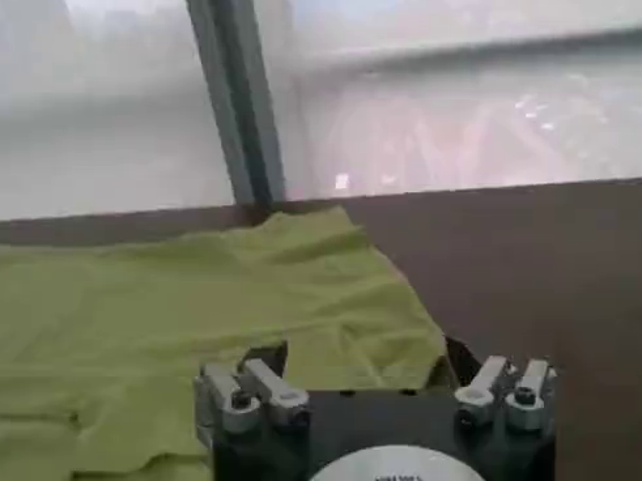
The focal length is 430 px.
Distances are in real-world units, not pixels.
Query: How much is the distance from the spot at pixel (x=460, y=140) to the spot at pixel (x=603, y=198)? Use a full sentence.
Result: The direct distance between the spot at pixel (x=460, y=140) and the spot at pixel (x=603, y=198) works out to 30.6 centimeters.
Query: Length of the straight line joining the spot at pixel (x=313, y=47) and the spot at pixel (x=490, y=130)? Use a full sentence.
Result: From the spot at pixel (x=313, y=47) to the spot at pixel (x=490, y=130) it is 32.2 centimeters.
Query: Determine the distance from the spot at pixel (x=196, y=187) to the spot at pixel (x=85, y=245). Use a full sentence.
Result: distance from the spot at pixel (x=196, y=187) to the spot at pixel (x=85, y=245) is roughly 38.1 centimeters
Query: Depth comparison between the spot at pixel (x=152, y=161) and the spot at pixel (x=85, y=245): which is farther? Use a full sentence.
Result: Depth comparison of the spot at pixel (x=152, y=161) and the spot at pixel (x=85, y=245): the farther is the spot at pixel (x=152, y=161).
Query: Roughly how much farther back than the spot at pixel (x=603, y=198) is the spot at pixel (x=490, y=130)? Use a full sentence.
Result: Measured from the camera, the spot at pixel (x=490, y=130) sits behind the spot at pixel (x=603, y=198) by 25.3 centimeters.
Query: I want to know how far the spot at pixel (x=460, y=140) is from the camera. Use a full sentence.
Result: From the lens, the spot at pixel (x=460, y=140) is about 71.6 centimeters away.
Query: please estimate depth for the spot at pixel (x=196, y=187)
Answer in a sentence.
Result: The distance from the camera to the spot at pixel (x=196, y=187) comes out to 83.4 centimeters.
